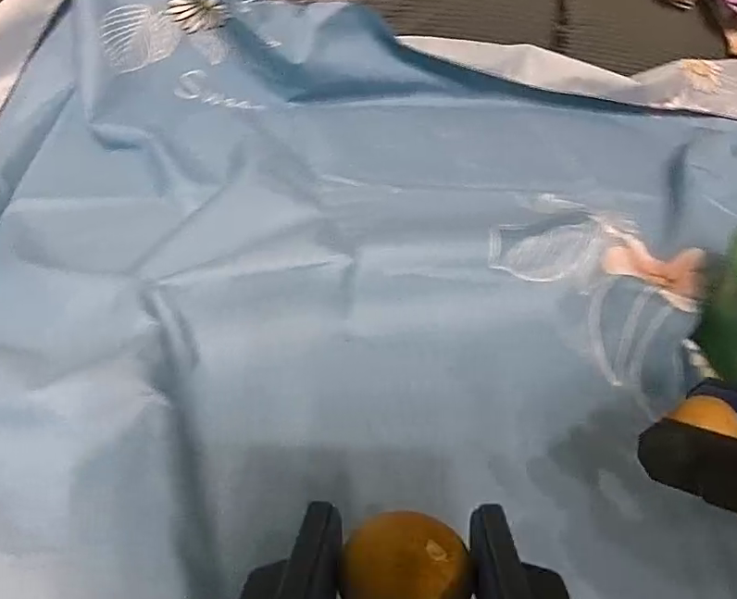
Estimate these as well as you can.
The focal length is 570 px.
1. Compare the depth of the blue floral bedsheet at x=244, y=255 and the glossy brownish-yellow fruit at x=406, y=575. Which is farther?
The blue floral bedsheet.
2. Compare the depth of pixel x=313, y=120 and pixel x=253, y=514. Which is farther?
Pixel x=313, y=120.
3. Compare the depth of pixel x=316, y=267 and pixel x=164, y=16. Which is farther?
Pixel x=164, y=16.
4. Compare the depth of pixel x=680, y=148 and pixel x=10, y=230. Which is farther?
Pixel x=680, y=148.
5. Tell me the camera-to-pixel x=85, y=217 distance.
34.5 cm.
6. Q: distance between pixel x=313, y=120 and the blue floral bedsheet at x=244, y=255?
23.7 cm.
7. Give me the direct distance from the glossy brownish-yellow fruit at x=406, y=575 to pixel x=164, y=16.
50.6 cm.
